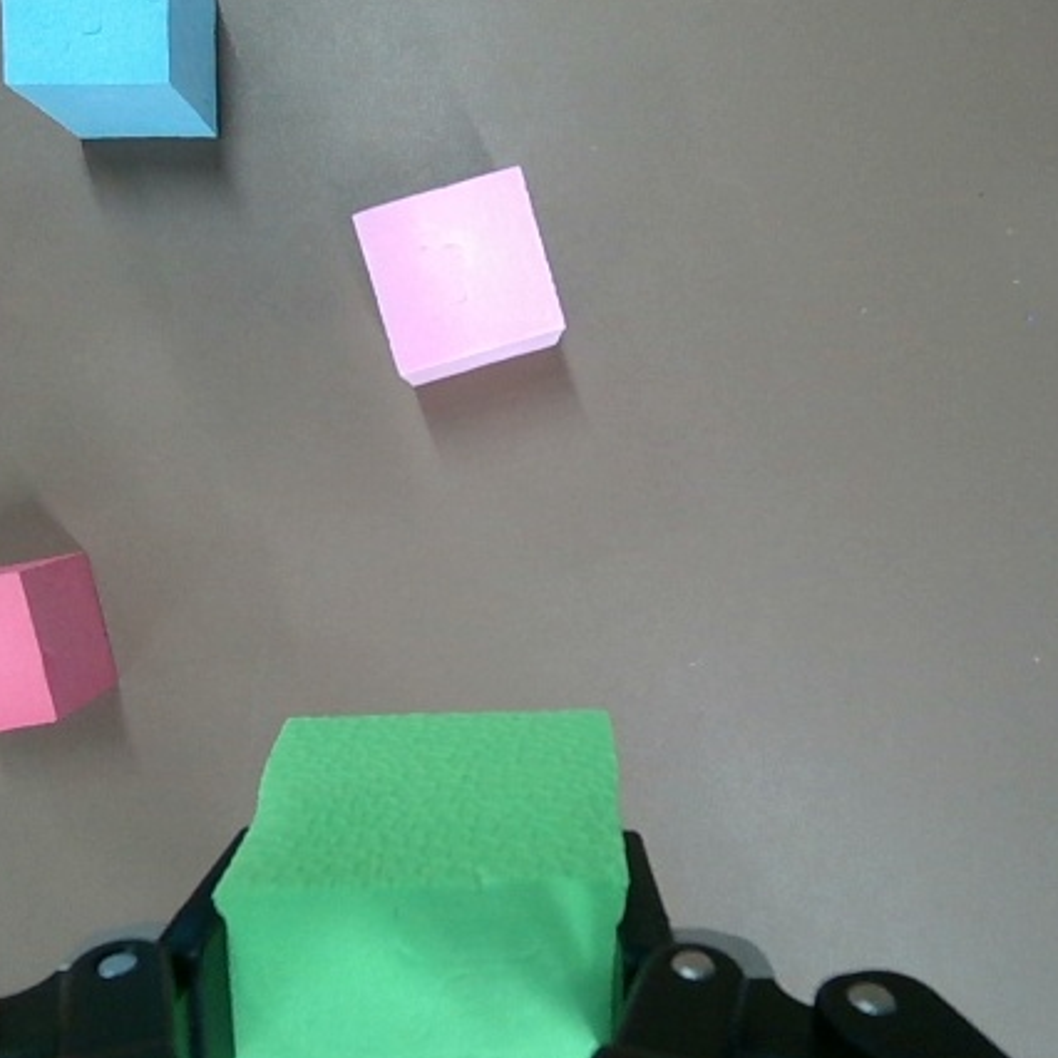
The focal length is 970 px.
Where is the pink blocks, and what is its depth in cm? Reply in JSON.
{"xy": [458, 271], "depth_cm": 34.5}
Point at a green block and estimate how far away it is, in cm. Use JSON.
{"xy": [433, 875], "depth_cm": 12.5}
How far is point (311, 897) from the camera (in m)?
0.124
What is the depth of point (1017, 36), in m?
0.391
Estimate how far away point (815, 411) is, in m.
0.408
